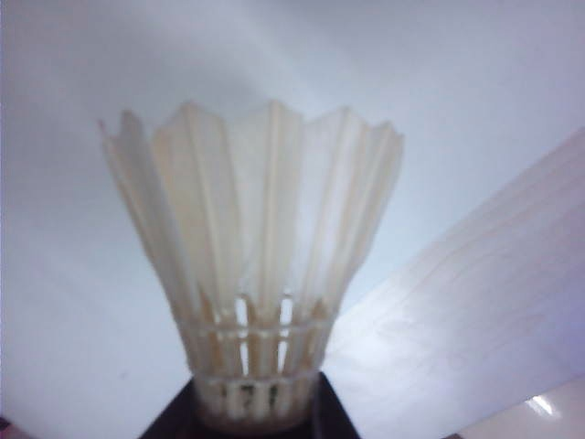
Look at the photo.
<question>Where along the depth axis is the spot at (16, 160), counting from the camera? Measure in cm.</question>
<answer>18.7 centimeters</answer>
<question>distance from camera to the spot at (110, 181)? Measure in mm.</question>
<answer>182 millimeters</answer>
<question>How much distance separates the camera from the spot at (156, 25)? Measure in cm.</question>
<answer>14.8 centimeters</answer>
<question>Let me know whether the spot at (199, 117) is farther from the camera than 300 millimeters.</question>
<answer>no</answer>
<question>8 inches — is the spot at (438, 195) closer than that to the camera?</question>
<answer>yes</answer>
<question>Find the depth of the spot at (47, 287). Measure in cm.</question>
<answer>22.3 centimeters</answer>
